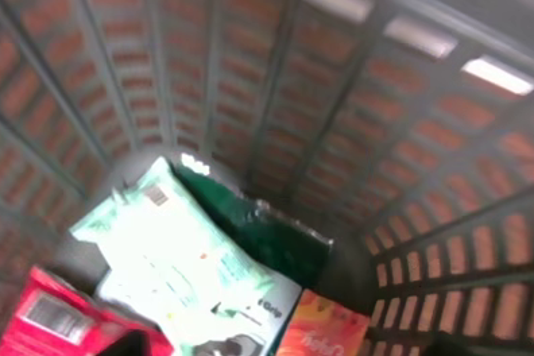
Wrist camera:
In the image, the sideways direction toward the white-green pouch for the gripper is left.
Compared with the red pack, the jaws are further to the right in the image.
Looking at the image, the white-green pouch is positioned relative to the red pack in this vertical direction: up.
